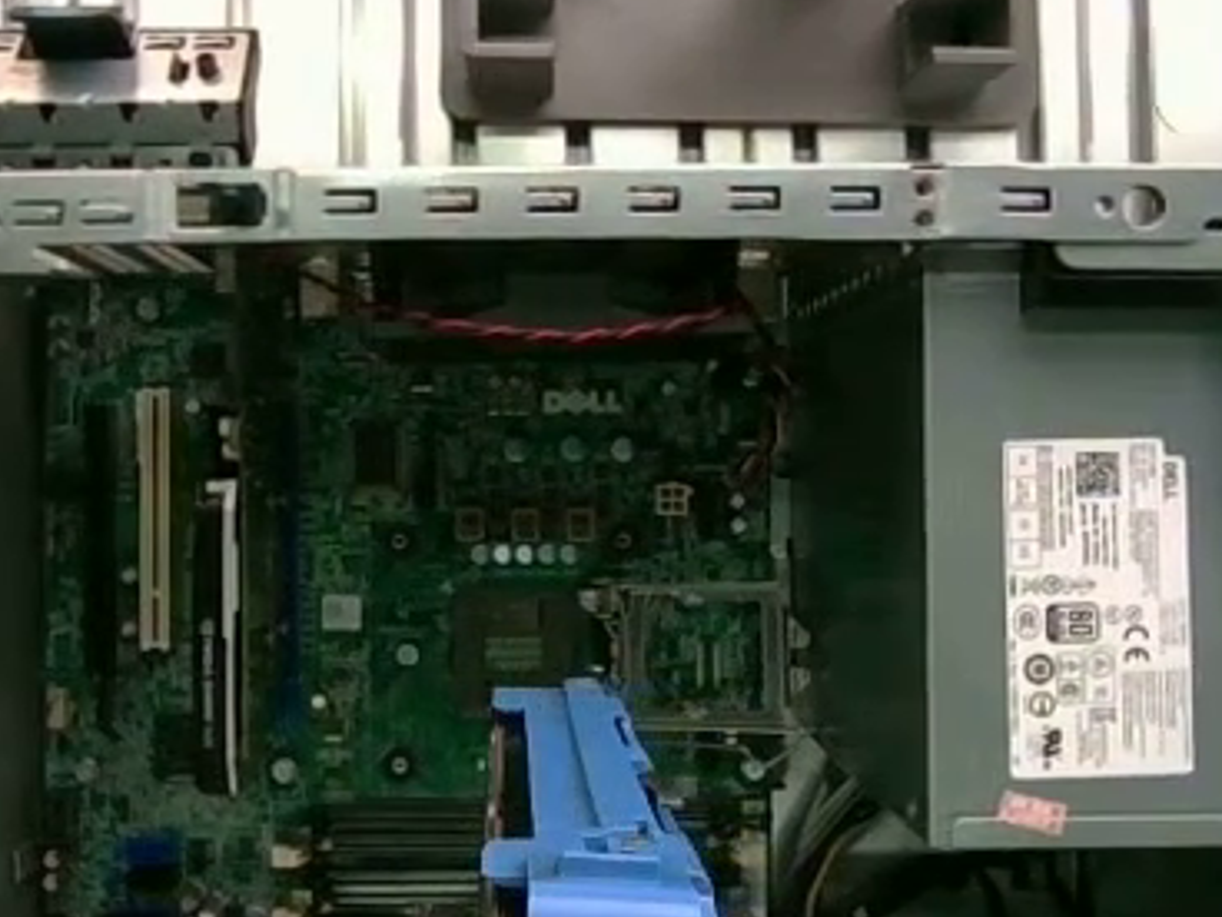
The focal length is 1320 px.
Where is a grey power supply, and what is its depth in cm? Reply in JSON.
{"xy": [1097, 593], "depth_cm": 30.0}
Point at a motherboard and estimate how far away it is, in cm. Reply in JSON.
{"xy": [453, 593], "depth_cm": 44.0}
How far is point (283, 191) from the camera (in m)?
0.286
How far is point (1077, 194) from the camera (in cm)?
28.7
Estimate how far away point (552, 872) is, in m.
0.148
